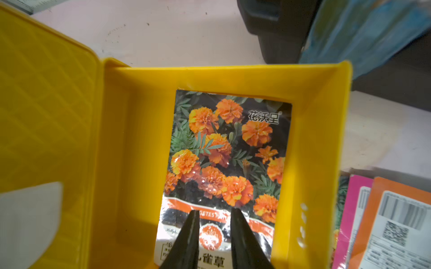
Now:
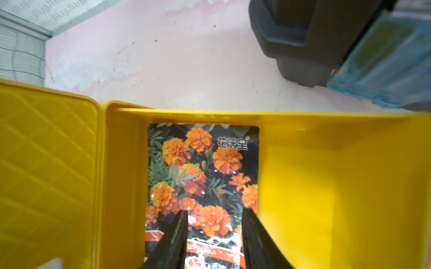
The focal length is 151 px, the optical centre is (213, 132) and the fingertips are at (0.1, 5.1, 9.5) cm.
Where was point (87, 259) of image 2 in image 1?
[82, 197]
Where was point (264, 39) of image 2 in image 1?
[248, 14]
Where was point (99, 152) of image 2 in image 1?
[96, 101]
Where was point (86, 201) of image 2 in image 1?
[84, 142]
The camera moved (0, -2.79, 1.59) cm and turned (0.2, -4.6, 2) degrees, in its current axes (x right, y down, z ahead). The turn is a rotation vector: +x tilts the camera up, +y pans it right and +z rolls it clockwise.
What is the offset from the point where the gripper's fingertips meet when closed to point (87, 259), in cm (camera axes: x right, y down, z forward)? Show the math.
In image 1: (82, 197)
Lens distortion: small
With the camera's turn undone = (82, 197) rotated by (-0.2, 4.6, -2) degrees = (104, 198)
Shift in y = 198 − 259 = -61 px
Pixels from centre = 198 − 132 = 66 px
Depth = (focal length × move down − pixels from centre × move ahead) ÷ shift = (151 × (-2.79) − 66 × 1.59) ÷ (-61) = (-421.29 − 104.94) ÷ (-61) = -526.23 ÷ (-61) = 8.6 cm
Right of the camera ≈ -7.2 cm
Down from the camera ≈ 6.8 cm
Offset = (right, down, depth) − fingertips = (-7.2, 6.8, 8.6) − (0.1, 5.1, 9.5) = (-7.3, 1.7, -0.9) cm
Is that point where the fingertips would close? no
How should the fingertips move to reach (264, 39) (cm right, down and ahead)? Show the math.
In image 1: (248, 14)
Lens distortion: small, but non-square pixels can throw off triangulation
Estimated depth ≈ 9.3 cm
Right of the camera ≈ 3.2 cm
Down from the camera ≈ -5.4 cm
Offset = (right, down, depth) − fingertips = (3.2, -5.4, 9.3) − (0.1, 5.1, 9.5) = (3.1, -10.5, -0.2) cm
Is that point where the fingertips would close? no
